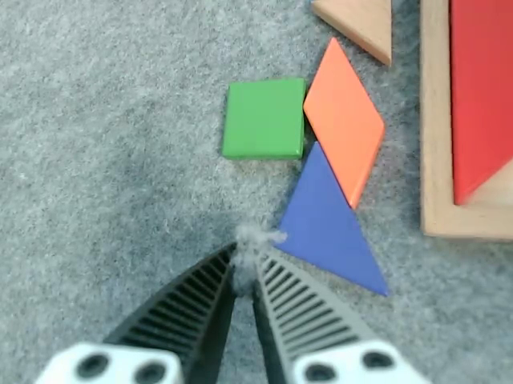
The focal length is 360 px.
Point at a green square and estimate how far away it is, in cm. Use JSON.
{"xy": [264, 122], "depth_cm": 15.9}
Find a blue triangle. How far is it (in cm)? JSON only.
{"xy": [319, 224], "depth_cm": 14.1}
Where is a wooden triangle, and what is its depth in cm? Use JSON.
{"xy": [364, 20], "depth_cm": 15.2}
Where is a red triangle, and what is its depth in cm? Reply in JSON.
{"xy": [482, 24], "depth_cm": 12.9}
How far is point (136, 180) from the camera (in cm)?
18.8
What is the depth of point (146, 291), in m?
0.172
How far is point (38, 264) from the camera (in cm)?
19.9
